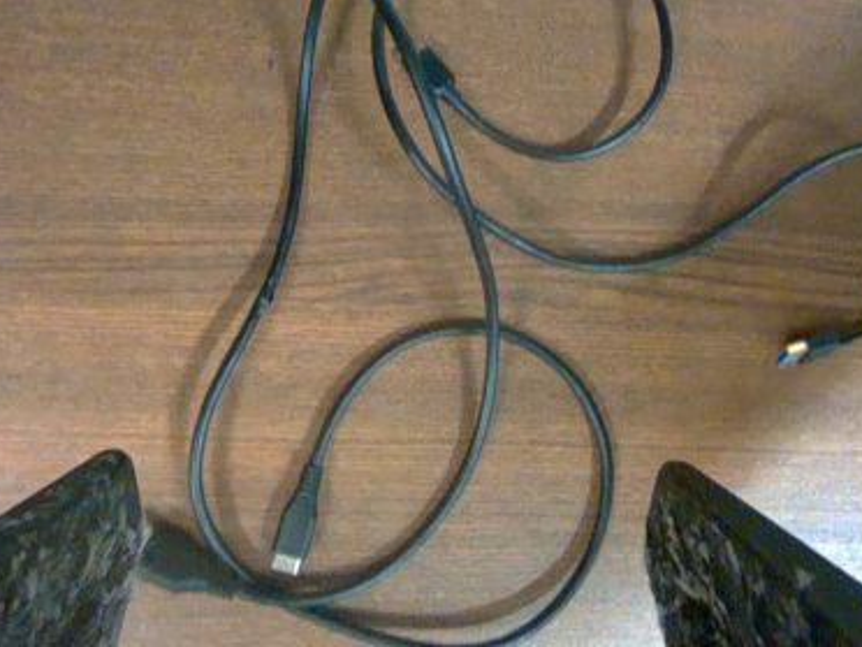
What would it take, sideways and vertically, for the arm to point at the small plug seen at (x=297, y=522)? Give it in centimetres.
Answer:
4.8 to the left / 18.3 down
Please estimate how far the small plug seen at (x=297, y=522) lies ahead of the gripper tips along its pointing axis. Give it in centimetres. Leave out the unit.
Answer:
16.4
